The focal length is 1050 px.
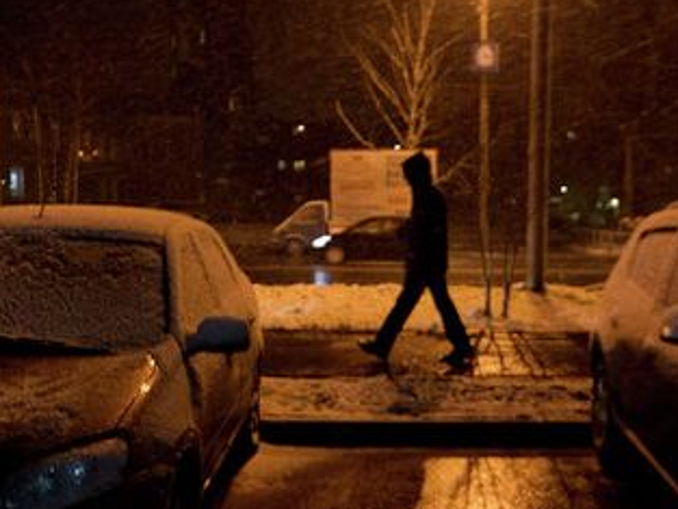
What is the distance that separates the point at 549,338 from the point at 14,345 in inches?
287

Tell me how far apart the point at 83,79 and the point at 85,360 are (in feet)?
150

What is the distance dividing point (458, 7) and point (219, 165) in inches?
1643

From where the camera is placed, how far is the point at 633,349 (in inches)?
220

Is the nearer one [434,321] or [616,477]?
[616,477]

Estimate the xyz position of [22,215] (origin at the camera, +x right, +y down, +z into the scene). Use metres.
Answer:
(-1.61, -0.19, 5.73)

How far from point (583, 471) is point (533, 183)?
7943 millimetres

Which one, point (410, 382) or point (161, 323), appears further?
point (410, 382)

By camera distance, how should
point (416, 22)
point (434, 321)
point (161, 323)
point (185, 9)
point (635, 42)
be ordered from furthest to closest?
point (185, 9) > point (635, 42) > point (416, 22) > point (434, 321) > point (161, 323)

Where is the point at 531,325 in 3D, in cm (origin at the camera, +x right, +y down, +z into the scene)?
(216, 79, 1162)

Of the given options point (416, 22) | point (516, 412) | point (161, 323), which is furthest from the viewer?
point (416, 22)

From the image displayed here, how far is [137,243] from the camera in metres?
5.35

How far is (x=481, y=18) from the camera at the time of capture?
14874mm

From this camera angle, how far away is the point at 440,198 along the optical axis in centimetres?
971

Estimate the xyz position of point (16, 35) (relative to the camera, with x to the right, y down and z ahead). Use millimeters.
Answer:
(-15699, -10691, 55500)

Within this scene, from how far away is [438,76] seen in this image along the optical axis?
22425 mm

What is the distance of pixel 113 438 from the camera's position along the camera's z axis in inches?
152

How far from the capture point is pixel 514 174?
4826 centimetres

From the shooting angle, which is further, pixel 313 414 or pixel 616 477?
pixel 313 414

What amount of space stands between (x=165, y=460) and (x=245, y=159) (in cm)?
5899

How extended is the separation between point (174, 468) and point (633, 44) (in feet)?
155

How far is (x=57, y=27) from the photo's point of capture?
178 feet

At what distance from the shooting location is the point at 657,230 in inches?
240
